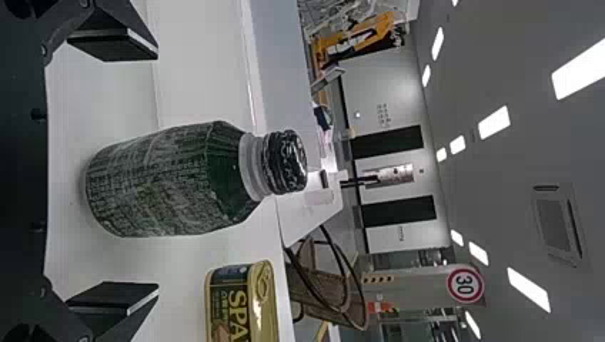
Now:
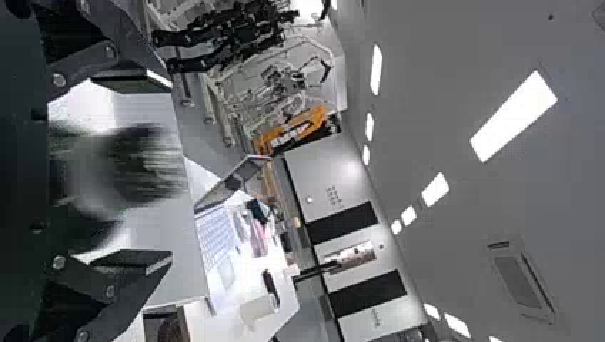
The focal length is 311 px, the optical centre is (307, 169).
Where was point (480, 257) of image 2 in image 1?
[522, 196]
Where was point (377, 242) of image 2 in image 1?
[418, 167]
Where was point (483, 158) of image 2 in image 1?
[559, 95]
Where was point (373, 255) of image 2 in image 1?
[411, 178]
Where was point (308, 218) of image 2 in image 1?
[354, 133]
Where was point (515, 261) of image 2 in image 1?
[559, 205]
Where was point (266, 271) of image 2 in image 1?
[323, 171]
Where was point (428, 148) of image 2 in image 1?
[499, 77]
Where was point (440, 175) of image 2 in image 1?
[503, 108]
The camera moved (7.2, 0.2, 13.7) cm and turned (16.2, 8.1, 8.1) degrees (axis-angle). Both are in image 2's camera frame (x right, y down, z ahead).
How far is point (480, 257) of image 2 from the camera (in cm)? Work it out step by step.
Same point in image 1: (522, 196)
Lens distortion: small
Without the rotation = (522, 196) rotated by (-16.2, -8.1, -8.1) degrees = (479, 255)
Shift in y = 255 - 257 = -2 px, too small to triangulate
Depth by eye ≈ 409.8 cm
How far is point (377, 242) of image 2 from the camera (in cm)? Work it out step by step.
Same point in image 1: (418, 167)
Lens distortion: small
Without the rotation = (418, 167) rotated by (-16.2, -8.1, -8.1) degrees = (378, 243)
Shift in x = 378 - 377 = 1 px, too small to triangulate
Depth by eye ≈ 1028.2 cm
